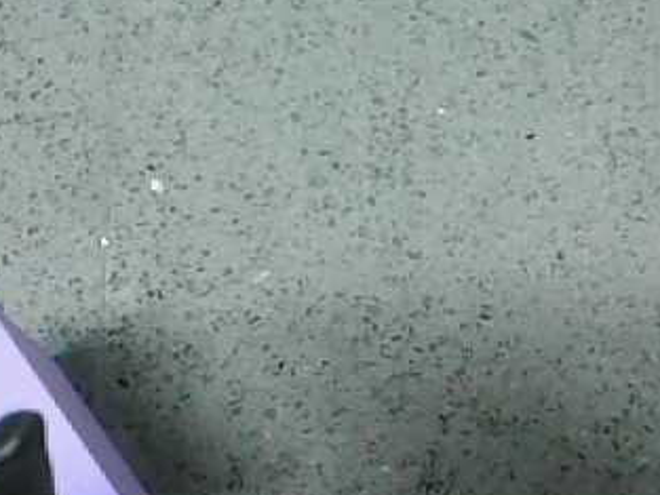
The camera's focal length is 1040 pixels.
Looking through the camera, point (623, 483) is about 26.4cm away.
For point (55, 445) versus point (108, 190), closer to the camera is point (55, 445).
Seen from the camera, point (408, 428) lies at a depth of 26.9cm.
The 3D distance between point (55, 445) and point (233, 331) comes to 7.7cm.
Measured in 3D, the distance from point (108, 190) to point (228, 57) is 5.3cm.
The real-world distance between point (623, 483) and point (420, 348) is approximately 6.1cm.
